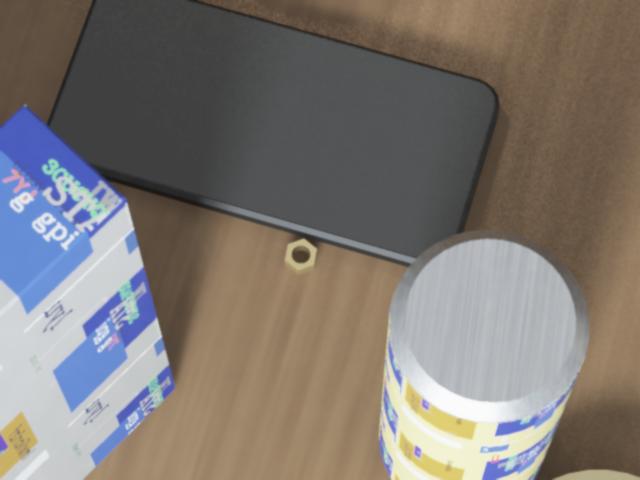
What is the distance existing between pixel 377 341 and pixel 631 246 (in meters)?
0.090

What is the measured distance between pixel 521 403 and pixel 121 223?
0.114 metres

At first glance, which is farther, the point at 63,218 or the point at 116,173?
the point at 116,173

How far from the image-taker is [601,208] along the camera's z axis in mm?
730

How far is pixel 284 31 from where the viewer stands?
29.22 inches

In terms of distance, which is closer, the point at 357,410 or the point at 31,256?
the point at 31,256

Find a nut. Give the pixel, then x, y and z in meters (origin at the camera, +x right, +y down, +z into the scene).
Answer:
(296, 248), at (-0.008, 0.003, 0.723)

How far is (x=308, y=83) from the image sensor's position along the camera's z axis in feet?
2.415

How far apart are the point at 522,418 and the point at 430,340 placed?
1.24 inches

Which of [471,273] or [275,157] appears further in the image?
[275,157]

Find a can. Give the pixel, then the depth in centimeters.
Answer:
[479,359], 57.5 centimeters

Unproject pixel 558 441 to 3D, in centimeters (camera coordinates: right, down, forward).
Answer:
(7.6, 6.5, 70.5)

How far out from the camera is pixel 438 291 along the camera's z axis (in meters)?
0.581

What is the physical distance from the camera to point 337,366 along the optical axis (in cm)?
71.3

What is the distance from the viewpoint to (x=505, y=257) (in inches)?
22.98

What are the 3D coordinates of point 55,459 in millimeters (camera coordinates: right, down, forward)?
(-79, 66, 658)

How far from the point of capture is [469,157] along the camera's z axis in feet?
2.386

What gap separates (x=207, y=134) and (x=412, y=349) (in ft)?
0.585

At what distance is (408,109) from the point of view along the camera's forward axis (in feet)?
2.404
